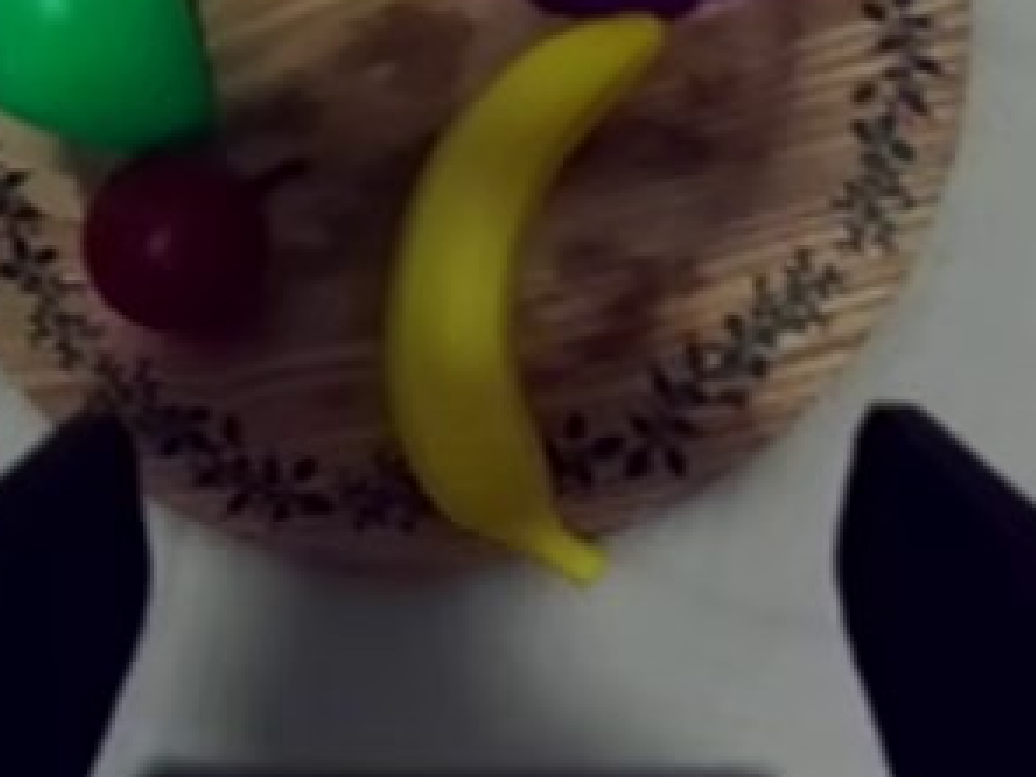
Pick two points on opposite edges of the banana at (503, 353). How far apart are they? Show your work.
Physical size ~ 12.4 cm
Opposite edges: (482, 532), (541, 42)
Apparent size = sqrt((541 - 482)**2 + (532 - 42)**2) = 494 px
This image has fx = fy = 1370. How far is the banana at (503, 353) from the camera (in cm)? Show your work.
Distance from the camera = focal length * physical size / apparent size = 1370 * 12.4 / 494 = 34.4 cm
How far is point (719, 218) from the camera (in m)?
0.36
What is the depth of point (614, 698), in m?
0.36
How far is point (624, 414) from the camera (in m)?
0.35
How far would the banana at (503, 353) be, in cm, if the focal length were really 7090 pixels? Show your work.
Distance from the camera = focal length * physical size / apparent size = 7090 * 12.4 / 494 = 178.0 cm
